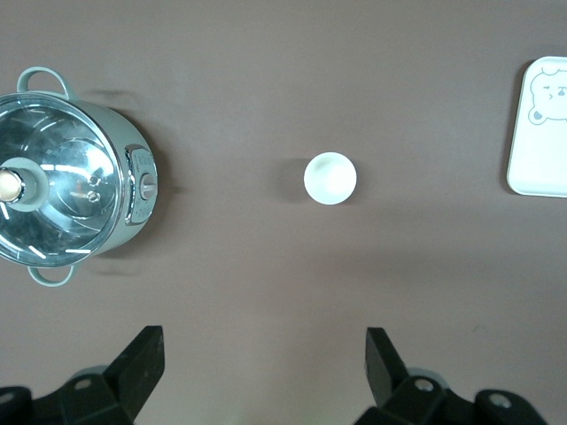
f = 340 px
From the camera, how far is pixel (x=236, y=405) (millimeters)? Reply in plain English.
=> Pixel (x=236, y=405) sits 663 mm from the camera.
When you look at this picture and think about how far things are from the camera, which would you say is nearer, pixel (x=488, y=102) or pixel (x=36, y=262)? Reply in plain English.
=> In the depth comparison of pixel (x=488, y=102) and pixel (x=36, y=262), the closer one is pixel (x=36, y=262).
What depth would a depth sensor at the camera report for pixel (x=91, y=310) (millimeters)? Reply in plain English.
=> Pixel (x=91, y=310) is at a depth of 641 mm.
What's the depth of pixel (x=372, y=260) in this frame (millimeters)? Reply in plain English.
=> As far as I can tell, pixel (x=372, y=260) is 611 mm from the camera.
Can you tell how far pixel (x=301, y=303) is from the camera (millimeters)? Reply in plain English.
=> The range from the camera to pixel (x=301, y=303) is 627 mm.
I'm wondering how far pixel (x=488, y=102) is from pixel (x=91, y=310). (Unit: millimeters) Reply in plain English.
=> As the crow flies, pixel (x=91, y=310) to pixel (x=488, y=102) is 795 mm.
